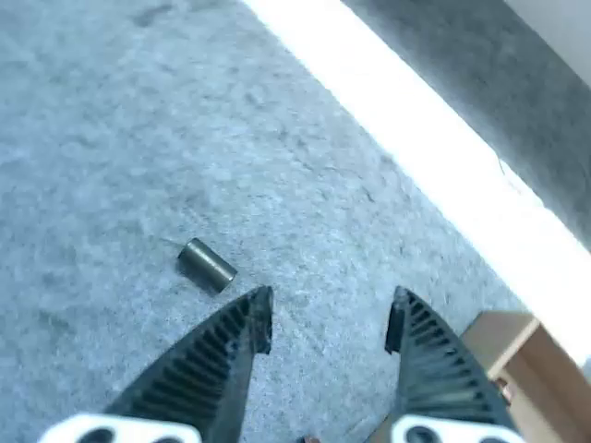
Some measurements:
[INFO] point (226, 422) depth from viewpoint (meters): 0.086
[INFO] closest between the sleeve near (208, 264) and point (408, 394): point (408, 394)
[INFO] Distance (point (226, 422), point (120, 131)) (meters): 0.236
